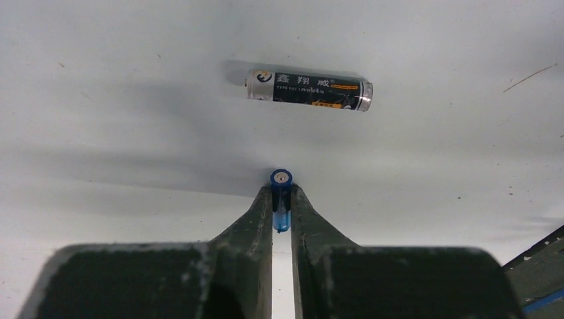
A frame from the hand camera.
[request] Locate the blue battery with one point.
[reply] 282,177
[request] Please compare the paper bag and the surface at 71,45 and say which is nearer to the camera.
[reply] There isn't a paper bag in this view.
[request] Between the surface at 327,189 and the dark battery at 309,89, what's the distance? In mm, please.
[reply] 65 millimetres.
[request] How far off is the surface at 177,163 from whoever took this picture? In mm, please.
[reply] 135 millimetres.
